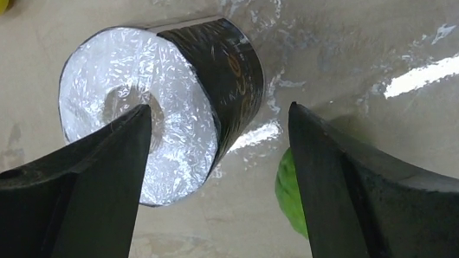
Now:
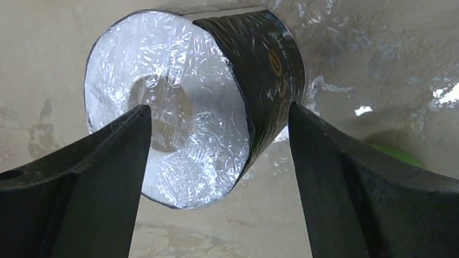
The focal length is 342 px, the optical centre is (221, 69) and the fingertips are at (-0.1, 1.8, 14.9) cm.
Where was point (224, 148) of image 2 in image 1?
[195, 144]
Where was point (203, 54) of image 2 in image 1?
[169, 61]
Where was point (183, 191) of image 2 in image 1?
[161, 189]
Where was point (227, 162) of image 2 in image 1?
[199, 156]
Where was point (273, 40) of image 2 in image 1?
[231, 45]
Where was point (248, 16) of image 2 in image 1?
[207, 25]
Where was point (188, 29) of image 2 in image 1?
[153, 40]
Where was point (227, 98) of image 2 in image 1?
[193, 99]
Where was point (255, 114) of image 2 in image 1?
[220, 112]
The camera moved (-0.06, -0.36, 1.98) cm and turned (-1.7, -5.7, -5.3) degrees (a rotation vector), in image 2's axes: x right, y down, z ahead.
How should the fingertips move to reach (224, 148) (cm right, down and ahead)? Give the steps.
In image 1: (195, 144)
Lens distortion: small
Without the rotation = (195, 144) rotated by (1.7, 5.7, 5.3) degrees = (223, 132)
Parallax in y = 132 - 148 = -16 px
Pixels from centre = 132 - 69 = 63 px
Depth = (focal length * move down - pixels from centre * move ahead) / parallax = (342 * (-0.36) - 63 * 1.98) / (-16) = (-123.12 - 124.74) / (-16) = -247.86 / (-16) = 15.5 cm
Right of the camera = (x - centre x) * depth / focal length = (224 - 221) * 15.5 / 342 = 0.1 cm
Down from the camera = (y - centre y) * depth / focal length = (148 - 69) * 15.5 / 342 = 3.6 cm
From the fingertips = (right, down, depth) - fingertips = (0.1, 3.6, 15.5) - (-0.1, 1.8, 14.9) = (0.2, 1.8, 0.6) cm
Between the fingers? maybe
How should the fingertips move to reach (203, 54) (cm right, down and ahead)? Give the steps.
In image 1: (169, 61)
Lens distortion: small
Without the rotation = (169, 61) rotated by (1.7, 5.7, 5.3) degrees = (205, 48)
Parallax in y = 48 - 54 = -6 px, too small to triangulate
Depth by eye ≈ 14.5 cm
Right of the camera = (x - centre x) * depth / focal length = (203 - 221) * 14.5 / 342 = -0.8 cm
Down from the camera = (y - centre y) * depth / focal length = (54 - 69) * 14.5 / 342 = -0.6 cm
From the fingertips = (right, down, depth) - fingertips = (-0.8, -0.6, 14.5) - (-0.1, 1.8, 14.9) = (-0.7, -2.4, -0.4) cm
Between the fingers? no
